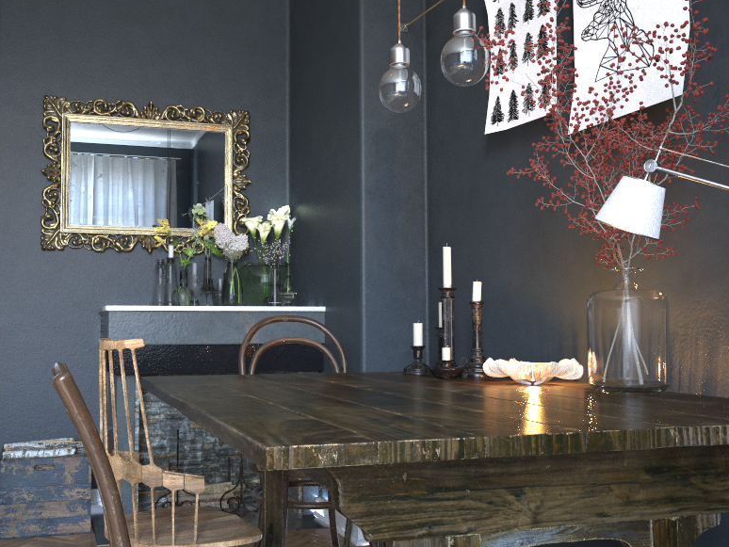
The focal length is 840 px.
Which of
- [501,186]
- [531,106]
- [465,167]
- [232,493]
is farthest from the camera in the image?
[232,493]

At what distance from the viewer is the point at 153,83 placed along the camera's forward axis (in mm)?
4285

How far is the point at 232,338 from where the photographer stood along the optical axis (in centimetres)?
374

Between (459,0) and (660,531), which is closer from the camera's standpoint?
(660,531)

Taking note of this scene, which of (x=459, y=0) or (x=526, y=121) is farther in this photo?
(x=459, y=0)

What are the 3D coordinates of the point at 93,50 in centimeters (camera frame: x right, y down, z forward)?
(-138, -114, 419)

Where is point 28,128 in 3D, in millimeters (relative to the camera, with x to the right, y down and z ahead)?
(-1661, -718, 4052)

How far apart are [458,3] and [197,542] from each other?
92.1 inches

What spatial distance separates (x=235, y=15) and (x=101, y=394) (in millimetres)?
2946

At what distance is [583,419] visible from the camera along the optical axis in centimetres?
140

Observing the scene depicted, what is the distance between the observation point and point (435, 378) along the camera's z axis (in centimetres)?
246

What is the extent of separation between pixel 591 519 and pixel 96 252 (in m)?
3.25

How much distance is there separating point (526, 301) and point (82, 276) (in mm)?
2328

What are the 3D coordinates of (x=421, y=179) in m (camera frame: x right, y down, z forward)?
(0.24, -0.40, 3.58)

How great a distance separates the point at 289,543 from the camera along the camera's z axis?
3.37 m

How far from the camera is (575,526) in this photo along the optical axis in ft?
4.69

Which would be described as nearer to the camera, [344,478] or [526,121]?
[344,478]

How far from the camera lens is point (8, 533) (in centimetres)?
338

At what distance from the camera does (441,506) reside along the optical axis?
1339 millimetres

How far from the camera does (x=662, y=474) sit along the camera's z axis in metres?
1.49

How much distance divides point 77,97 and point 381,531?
345 centimetres

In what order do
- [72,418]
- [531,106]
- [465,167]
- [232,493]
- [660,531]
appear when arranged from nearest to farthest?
[72,418] → [660,531] → [531,106] → [465,167] → [232,493]

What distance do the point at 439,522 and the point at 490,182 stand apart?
6.30 feet
